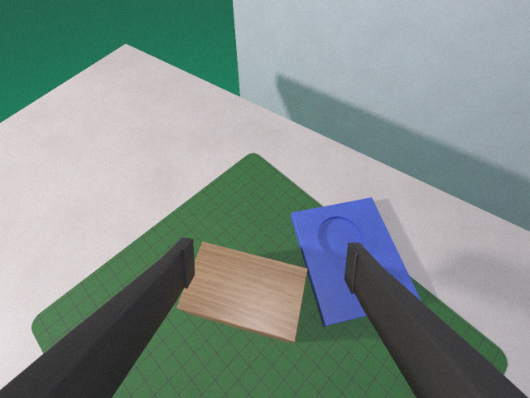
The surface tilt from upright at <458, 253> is 90 degrees.
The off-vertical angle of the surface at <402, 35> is 0 degrees.
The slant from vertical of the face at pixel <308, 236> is 90 degrees.
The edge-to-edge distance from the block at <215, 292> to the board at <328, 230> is 1 cm.
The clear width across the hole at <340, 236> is 4 cm.
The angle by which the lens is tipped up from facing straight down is 29 degrees.
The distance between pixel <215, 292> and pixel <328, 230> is 13 cm.
